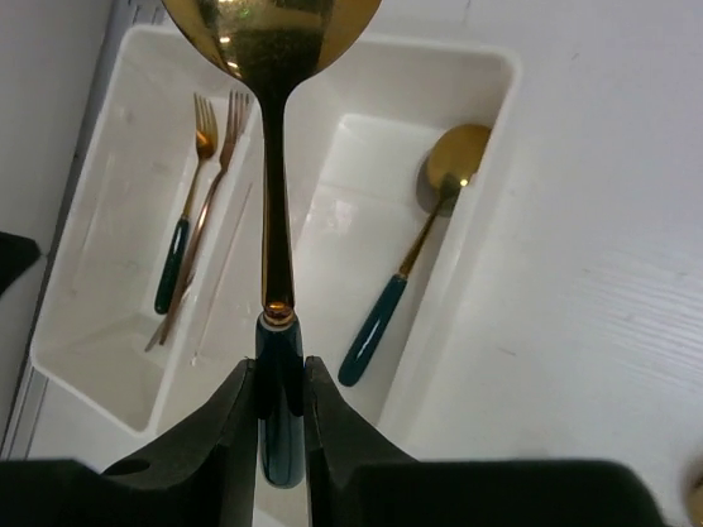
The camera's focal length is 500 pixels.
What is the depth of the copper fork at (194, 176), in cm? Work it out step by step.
Physical size ≈ 16.8 cm
Opposite edges: (172, 294), (209, 102)
Apparent size = √((209 - 172)² + (294 - 102)²) = 196 px
Depth = focal length × physical size / apparent size = 500 × 16.8 / 196 = 42.9 cm
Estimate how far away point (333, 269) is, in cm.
35.9
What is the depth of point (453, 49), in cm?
24.2
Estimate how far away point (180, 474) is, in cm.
6.8
